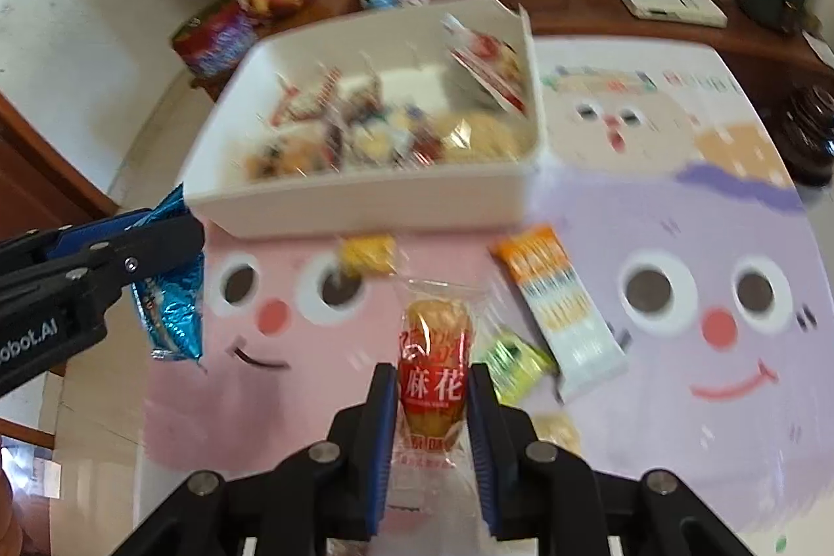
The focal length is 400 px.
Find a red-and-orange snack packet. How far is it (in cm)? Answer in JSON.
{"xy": [434, 364], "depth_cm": 11.0}
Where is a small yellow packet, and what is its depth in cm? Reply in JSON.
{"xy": [370, 255], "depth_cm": 31.3}
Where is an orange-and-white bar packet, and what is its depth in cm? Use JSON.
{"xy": [560, 318], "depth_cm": 25.9}
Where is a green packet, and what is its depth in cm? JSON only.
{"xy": [514, 364], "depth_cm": 25.4}
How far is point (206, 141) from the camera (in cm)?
33.8
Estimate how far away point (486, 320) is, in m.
0.29
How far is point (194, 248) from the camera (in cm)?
14.1
